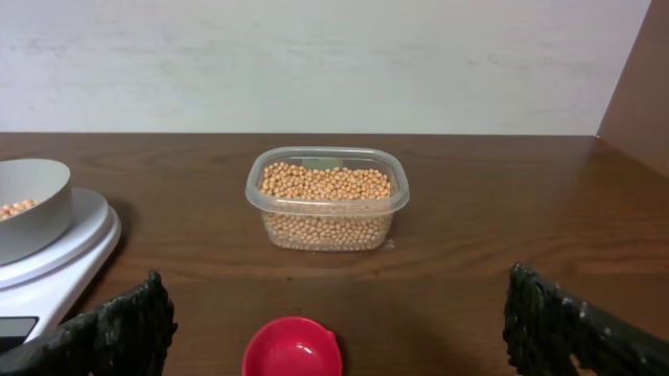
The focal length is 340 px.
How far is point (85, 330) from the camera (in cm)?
6.8
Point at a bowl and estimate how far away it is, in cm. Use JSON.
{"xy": [33, 178], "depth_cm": 32.7}
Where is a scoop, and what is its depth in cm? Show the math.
Pixel: (291, 349)
Edge pixels: (248, 346), (337, 346)
Span in the image = 337 - 248 = 89 px
True span ≈ 5.9 cm
Distance from the camera = focal length × true span / span in the image = 340 × 5.9 / 89 = 22.5 cm
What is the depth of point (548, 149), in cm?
58.4
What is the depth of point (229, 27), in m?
0.518
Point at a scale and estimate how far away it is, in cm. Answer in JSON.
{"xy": [45, 280], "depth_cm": 28.0}
